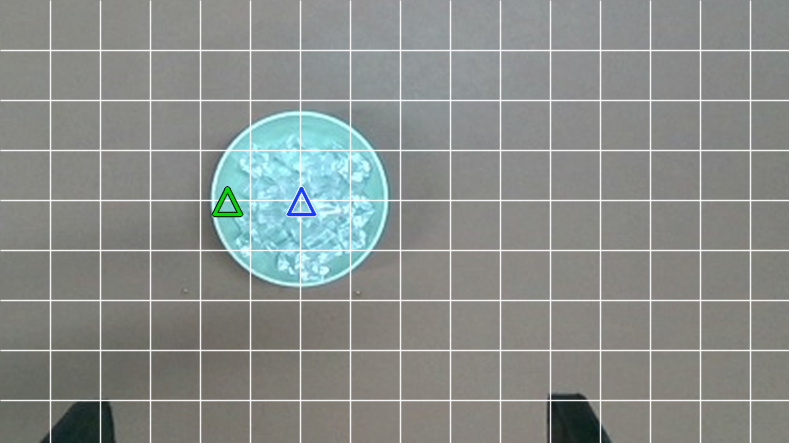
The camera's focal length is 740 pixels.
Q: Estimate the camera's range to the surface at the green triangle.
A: Approx. 0.569 m
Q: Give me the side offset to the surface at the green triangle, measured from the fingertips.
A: Left by 0.104 m
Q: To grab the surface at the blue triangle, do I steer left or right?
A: Left
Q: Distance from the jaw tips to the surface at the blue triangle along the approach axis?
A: Approx. 0.416 m
